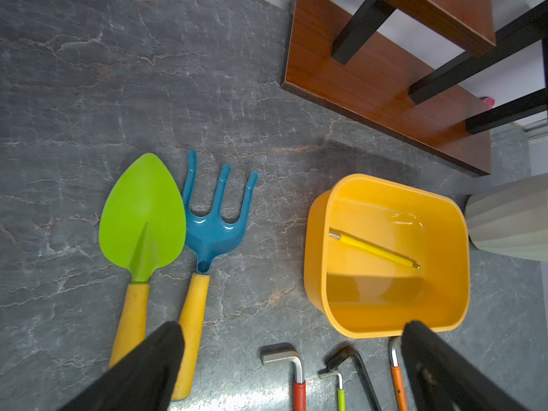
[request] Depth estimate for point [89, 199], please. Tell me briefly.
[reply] 22.1 centimeters.
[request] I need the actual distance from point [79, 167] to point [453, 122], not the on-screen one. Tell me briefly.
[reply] About 55.9 centimeters.
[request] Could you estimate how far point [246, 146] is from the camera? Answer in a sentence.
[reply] I'd say 27.9 centimeters.
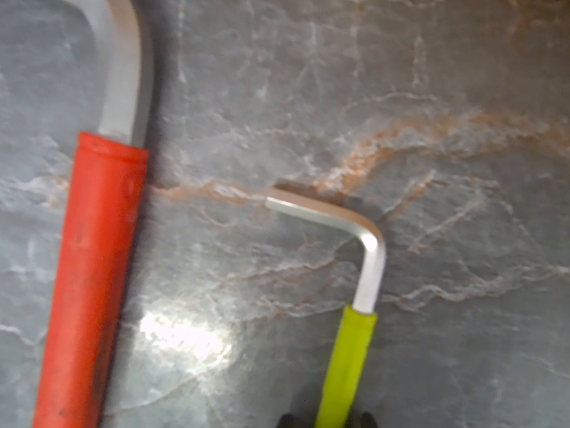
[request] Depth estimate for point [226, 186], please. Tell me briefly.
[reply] 9.0 centimeters.
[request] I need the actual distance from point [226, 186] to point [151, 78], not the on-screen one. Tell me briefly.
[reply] About 2.8 centimeters.
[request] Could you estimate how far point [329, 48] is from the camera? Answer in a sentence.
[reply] I'd say 8.5 centimeters.
